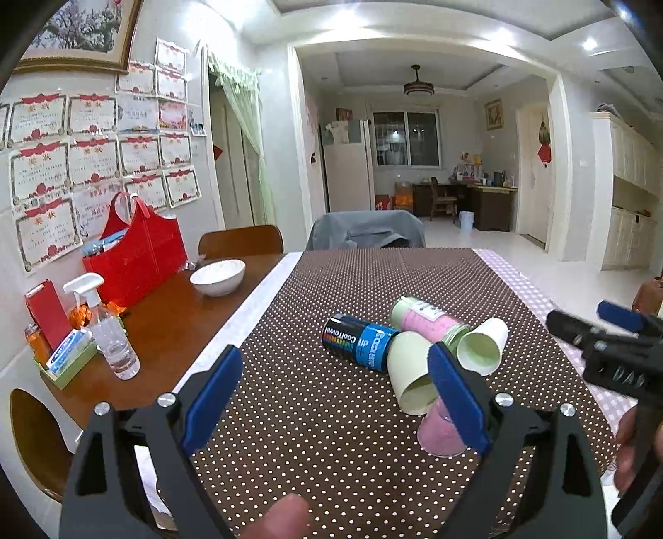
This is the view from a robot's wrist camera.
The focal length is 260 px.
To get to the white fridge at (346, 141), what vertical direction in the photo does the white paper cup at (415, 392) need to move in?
up
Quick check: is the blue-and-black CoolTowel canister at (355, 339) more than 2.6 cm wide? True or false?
true
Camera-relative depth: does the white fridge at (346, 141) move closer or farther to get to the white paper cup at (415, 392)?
closer
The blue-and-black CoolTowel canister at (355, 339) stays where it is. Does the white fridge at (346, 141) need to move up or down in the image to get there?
down
